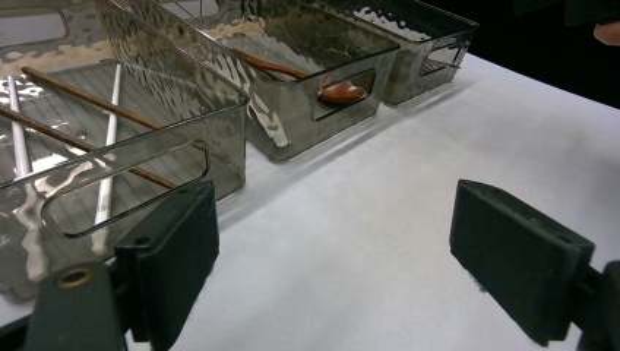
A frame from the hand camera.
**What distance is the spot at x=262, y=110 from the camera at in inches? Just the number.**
9.7

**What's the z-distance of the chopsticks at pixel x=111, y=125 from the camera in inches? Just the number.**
10.5

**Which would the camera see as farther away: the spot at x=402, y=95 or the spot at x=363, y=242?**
spot at x=402, y=95

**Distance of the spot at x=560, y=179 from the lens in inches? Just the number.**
12.3

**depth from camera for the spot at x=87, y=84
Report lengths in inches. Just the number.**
12.6

